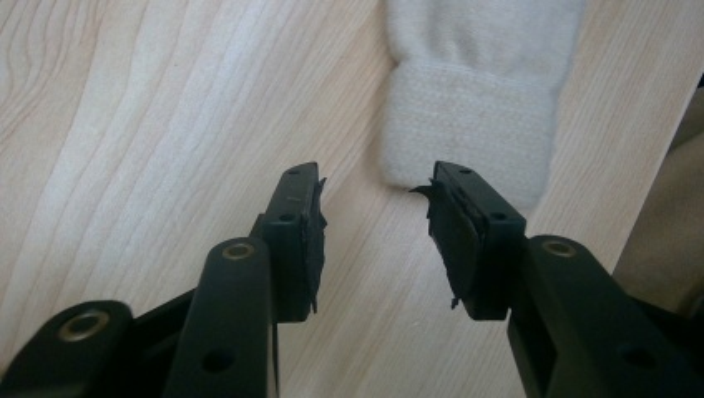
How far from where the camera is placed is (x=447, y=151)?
0.149m

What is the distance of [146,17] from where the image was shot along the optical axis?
6.21 inches

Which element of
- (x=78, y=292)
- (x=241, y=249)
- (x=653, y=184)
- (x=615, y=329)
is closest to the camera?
(x=615, y=329)

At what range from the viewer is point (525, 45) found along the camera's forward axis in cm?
15.5

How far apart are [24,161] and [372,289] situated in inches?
6.12

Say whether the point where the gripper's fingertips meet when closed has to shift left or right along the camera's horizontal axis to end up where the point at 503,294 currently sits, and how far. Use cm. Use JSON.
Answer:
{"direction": "right", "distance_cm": 3.0}

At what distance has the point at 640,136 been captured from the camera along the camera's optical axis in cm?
17.5

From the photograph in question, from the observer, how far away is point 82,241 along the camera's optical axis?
0.148 metres

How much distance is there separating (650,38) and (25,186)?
29.6 centimetres

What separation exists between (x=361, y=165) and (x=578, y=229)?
4.22 inches

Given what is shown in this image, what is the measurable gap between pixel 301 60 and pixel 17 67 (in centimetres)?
11.9

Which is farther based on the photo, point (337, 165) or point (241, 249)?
point (337, 165)

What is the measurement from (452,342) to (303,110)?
0.402 ft

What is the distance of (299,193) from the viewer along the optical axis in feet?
0.301

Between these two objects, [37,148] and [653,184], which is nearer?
[37,148]

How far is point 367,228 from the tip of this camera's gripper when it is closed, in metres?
0.054

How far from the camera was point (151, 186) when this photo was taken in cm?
15.2

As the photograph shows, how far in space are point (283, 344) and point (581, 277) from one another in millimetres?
122

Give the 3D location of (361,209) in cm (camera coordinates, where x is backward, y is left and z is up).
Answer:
(-15.9, -0.4, -0.5)

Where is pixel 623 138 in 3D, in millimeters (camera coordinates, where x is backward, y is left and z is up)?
(-174, -132, 30)

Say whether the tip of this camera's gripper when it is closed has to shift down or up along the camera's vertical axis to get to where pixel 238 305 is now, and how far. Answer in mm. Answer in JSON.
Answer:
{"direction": "down", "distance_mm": 22}

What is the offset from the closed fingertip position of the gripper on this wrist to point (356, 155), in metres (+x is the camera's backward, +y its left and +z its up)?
(-0.053, 0.003, 0.015)

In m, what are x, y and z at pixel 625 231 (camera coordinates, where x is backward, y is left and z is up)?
(-0.171, -0.130, -0.015)

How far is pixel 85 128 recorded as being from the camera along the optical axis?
0.152m

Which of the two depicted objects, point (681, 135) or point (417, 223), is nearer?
point (417, 223)

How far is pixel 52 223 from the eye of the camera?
0.147 meters

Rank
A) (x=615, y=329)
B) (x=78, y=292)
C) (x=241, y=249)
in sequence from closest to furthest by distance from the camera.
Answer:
1. (x=615, y=329)
2. (x=241, y=249)
3. (x=78, y=292)
